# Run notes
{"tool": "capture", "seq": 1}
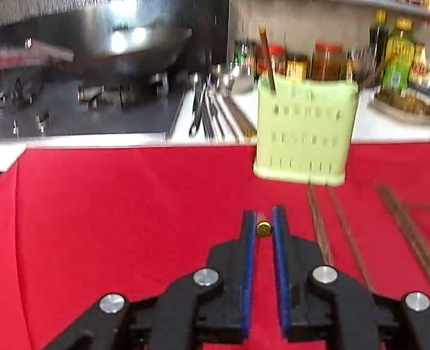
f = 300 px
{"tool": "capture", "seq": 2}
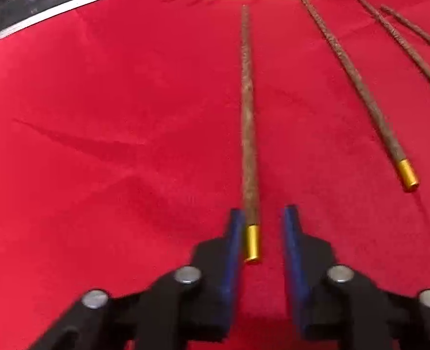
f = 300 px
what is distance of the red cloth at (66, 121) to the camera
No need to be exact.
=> 0.20 m
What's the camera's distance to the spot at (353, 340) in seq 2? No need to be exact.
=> 0.05 m
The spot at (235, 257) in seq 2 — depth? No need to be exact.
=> 0.09 m
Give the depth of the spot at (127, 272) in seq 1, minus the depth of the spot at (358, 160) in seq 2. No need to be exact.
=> 0.16 m
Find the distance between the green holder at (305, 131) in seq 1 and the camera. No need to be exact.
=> 0.39 m
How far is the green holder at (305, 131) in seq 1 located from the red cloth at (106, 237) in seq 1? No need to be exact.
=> 0.30 m
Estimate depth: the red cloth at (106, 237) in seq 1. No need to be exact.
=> 0.35 m
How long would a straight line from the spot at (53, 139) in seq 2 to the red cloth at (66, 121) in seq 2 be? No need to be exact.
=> 0.02 m
